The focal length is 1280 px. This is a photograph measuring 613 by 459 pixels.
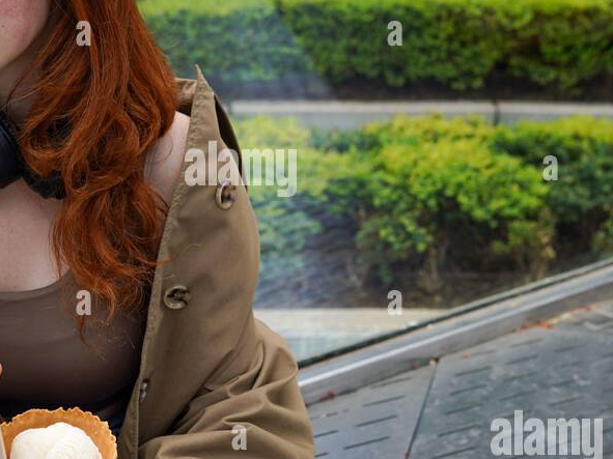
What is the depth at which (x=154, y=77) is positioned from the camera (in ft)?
6.80

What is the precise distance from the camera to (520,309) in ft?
15.6

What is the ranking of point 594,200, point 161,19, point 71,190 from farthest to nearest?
point 594,200
point 161,19
point 71,190

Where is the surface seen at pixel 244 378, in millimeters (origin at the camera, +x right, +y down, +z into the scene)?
(-98, 234, 2000)

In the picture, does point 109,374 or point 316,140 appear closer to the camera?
point 109,374

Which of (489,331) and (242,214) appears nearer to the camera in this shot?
(242,214)

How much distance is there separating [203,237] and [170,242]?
0.18 ft

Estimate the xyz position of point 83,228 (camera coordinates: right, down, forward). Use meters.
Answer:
(-0.34, 0.00, 1.95)

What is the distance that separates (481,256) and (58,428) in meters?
3.30

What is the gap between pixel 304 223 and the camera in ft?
14.4

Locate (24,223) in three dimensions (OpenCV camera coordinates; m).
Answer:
(-0.45, -0.01, 2.03)

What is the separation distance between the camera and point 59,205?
203 cm

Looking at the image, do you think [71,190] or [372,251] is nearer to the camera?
[71,190]

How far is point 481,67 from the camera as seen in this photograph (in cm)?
481

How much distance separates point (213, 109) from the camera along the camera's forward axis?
2.04 m

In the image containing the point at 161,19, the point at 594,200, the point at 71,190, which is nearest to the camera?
the point at 71,190

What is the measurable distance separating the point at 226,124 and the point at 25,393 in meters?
0.55

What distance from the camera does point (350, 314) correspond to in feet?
14.7

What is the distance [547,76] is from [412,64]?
26.7 inches

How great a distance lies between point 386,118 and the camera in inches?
179

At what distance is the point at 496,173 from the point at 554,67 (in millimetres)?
540

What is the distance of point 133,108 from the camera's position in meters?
2.03

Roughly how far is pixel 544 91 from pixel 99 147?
3.28 metres
